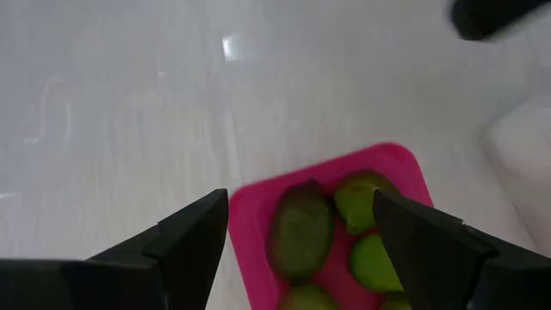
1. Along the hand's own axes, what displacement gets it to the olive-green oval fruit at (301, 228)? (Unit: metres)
right 0.006 metres, down 0.055 metres and forward 0.066 metres
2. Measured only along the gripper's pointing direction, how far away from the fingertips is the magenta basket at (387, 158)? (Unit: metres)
roughly 0.088 metres
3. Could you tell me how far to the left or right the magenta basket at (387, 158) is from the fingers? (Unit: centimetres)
right 6.7 centimetres
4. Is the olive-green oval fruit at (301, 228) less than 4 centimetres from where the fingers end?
no
